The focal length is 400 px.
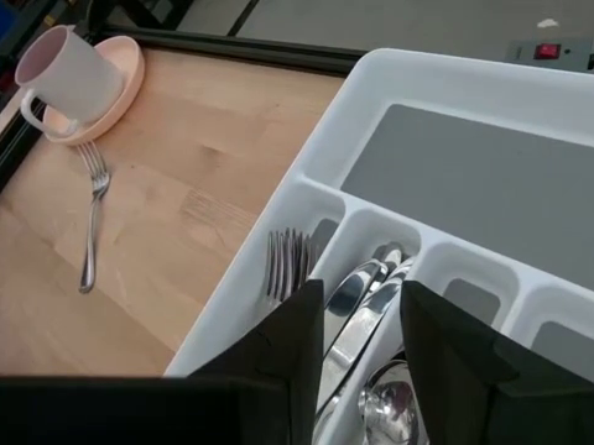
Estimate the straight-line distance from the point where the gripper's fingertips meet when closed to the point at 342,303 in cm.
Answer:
17.3

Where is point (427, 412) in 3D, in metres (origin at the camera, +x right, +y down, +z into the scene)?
(0.028, 0.041, 0.085)

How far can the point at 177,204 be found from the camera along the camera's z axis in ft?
1.426

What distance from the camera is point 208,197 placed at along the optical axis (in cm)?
41.6

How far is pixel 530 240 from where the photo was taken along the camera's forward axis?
0.250 metres

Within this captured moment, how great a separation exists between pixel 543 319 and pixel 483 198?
0.297ft

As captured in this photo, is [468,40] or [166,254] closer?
[166,254]

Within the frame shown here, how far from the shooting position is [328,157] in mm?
325

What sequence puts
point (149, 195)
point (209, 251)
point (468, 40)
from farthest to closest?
point (468, 40) → point (149, 195) → point (209, 251)

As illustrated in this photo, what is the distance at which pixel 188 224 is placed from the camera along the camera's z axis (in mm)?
414

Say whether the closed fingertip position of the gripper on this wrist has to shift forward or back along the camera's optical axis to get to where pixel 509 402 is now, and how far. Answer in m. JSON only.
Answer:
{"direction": "back", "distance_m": 0.054}

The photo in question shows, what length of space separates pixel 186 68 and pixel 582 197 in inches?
18.71

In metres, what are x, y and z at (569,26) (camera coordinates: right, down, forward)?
(0.873, -0.628, 1.216)

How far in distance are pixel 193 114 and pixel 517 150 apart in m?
0.358

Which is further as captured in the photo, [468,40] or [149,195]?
[468,40]

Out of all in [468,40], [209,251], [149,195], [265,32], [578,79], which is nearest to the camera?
[578,79]

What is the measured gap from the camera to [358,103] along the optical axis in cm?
33.0

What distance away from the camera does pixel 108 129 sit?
558mm

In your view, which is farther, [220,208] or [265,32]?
[265,32]

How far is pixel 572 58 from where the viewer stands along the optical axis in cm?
53.4

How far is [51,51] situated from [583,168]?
2.088ft

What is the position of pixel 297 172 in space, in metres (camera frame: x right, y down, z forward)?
(0.001, -0.038, 0.310)

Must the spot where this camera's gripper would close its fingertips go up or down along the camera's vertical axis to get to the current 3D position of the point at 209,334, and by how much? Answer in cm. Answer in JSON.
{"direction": "down", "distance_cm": 6.3}

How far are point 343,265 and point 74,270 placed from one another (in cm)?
34.3

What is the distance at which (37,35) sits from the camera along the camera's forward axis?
6.851ft

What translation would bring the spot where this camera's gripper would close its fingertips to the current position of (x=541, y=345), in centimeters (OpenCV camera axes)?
(12.5, 5.3, 11.6)

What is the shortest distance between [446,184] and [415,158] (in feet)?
0.117
